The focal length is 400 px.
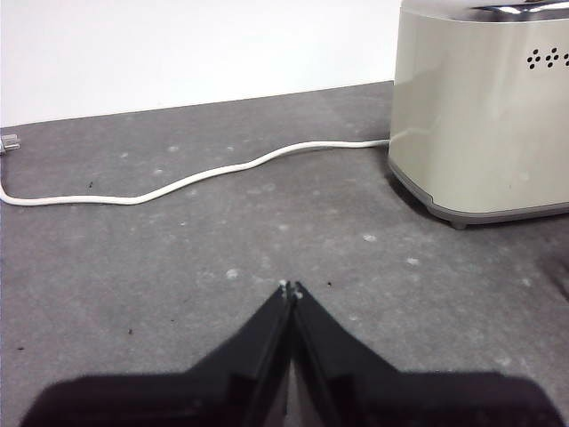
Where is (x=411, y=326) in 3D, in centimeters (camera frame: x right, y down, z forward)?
(8.1, 7.6, 27.3)

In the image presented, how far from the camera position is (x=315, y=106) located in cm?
69.2

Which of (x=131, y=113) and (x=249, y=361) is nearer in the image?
(x=249, y=361)

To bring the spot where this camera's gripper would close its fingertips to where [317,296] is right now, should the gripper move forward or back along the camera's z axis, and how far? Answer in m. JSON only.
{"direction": "forward", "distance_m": 0.168}

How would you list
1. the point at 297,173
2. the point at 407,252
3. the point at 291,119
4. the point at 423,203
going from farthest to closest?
the point at 291,119 → the point at 297,173 → the point at 423,203 → the point at 407,252

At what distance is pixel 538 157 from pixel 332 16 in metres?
0.521

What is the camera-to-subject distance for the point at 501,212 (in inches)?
13.44

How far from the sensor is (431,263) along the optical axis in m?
0.325

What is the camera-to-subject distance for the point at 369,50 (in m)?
0.770

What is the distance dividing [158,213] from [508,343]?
12.91 inches

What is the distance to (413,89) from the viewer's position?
35.1 cm

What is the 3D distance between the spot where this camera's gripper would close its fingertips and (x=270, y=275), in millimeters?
194

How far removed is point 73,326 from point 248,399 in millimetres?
273

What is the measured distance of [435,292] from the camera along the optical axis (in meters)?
0.299

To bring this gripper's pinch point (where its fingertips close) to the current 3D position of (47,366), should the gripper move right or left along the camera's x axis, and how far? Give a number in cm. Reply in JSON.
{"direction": "left", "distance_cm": 15.7}

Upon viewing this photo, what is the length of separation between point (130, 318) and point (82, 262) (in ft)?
0.308

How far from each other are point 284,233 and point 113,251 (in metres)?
0.155

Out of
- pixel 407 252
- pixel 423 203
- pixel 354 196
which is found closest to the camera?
pixel 407 252

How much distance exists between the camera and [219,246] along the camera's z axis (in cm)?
36.2

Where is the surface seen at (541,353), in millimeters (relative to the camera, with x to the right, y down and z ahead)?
(155, 86, 250)

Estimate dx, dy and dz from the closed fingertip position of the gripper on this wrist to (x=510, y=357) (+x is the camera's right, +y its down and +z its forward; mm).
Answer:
(135, 61, 116)

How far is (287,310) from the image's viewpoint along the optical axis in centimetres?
11.0

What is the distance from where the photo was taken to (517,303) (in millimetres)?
285

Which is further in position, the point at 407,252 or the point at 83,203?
the point at 83,203

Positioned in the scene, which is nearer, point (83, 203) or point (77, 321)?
point (77, 321)

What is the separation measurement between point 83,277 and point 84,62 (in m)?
0.469

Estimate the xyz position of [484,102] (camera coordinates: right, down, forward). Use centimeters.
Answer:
(14.0, -8.1, 29.4)
